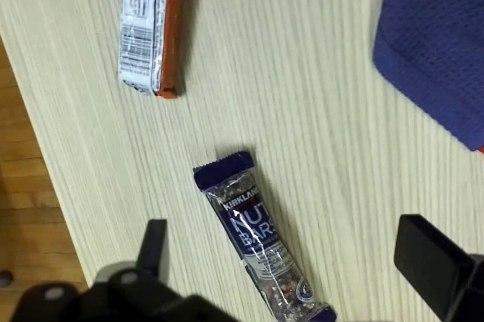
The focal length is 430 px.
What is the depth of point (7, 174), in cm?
141.8
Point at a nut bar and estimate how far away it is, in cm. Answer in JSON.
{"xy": [263, 237], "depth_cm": 31.5}
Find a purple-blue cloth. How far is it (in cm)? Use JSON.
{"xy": [472, 51], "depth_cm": 24.2}
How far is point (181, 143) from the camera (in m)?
0.343
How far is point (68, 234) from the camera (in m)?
1.395
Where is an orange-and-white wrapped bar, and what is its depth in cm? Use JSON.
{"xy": [144, 40], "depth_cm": 30.0}
